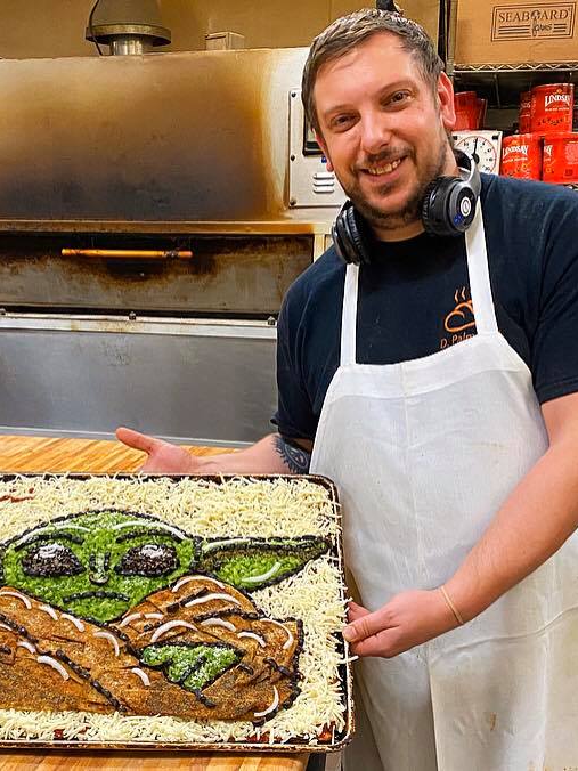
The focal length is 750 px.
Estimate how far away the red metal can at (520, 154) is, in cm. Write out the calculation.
Opposite edges: (520, 133), (520, 179)
Real span ~ 17.8 cm
Span in pixels = 179 - 133 = 46 px
Depth = focal length * real span / span in pixels = 750 * 17.8 / 46 = 290.2 cm
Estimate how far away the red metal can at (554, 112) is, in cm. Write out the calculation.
Opposite edges: (552, 84), (552, 134)
Real span ~ 19.4 cm
Span in pixels = 134 - 84 = 50 px
Depth = focal length * real span / span in pixels = 750 * 19.4 / 50 = 291.0 cm
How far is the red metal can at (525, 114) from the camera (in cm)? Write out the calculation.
Opposite edges: (525, 91), (523, 133)
Real span ~ 17.2 cm
Span in pixels = sqrt((525 - 523)**2 + (133 - 91)**2) = 42 px
Depth = focal length * real span / span in pixels = 750 * 17.2 / 42 = 307.1 cm
